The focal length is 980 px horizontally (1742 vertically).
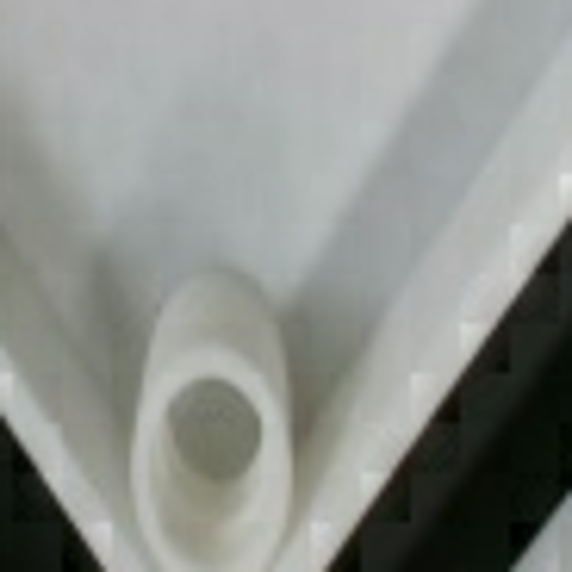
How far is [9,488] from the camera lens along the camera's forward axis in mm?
226

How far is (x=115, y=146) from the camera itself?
0.211 metres

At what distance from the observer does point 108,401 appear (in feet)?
0.736

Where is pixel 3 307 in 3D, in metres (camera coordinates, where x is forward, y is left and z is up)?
(0.197, 0.058, -0.002)

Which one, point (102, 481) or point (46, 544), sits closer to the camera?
point (102, 481)

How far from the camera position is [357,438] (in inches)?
7.89

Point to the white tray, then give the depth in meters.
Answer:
[152,102], 0.209 meters

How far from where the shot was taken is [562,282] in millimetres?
222

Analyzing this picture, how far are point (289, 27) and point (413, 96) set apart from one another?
0.027 meters

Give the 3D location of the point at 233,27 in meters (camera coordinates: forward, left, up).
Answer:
(0.207, 0.011, 0.030)

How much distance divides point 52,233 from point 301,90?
0.057m

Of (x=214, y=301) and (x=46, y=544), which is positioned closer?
(x=214, y=301)

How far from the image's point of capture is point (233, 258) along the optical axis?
219 millimetres

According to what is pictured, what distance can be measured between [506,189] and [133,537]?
8.5 cm

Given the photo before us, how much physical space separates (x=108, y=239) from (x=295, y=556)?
2.26 inches

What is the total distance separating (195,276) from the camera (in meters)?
0.218

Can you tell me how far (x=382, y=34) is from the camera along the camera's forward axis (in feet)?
0.684
